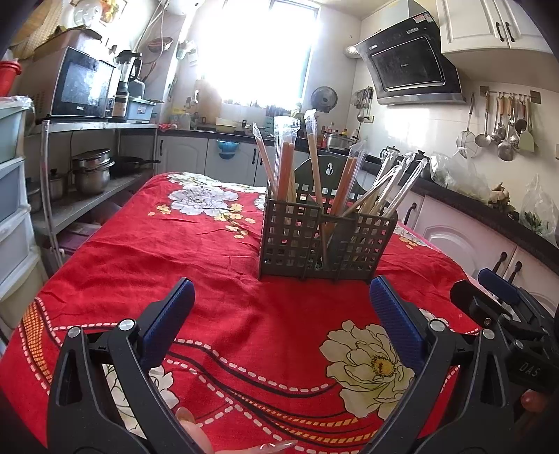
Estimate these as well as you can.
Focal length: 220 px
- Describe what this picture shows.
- A kitchen seen from a wrist or hand-held camera, with black gripper fingers in front of a table covered by a red flowered cloth, on which a dark grid caddy holds utensils, and with cabinets, counters and shelves around it.
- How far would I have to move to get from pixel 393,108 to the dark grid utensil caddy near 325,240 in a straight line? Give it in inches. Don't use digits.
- Seventy inches.
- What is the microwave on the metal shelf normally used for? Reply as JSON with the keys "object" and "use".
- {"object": "microwave", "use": "heating food"}
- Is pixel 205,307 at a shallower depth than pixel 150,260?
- Yes.
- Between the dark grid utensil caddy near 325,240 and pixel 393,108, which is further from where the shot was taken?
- Pixel 393,108.
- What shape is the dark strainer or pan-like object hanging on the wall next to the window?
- It is round.
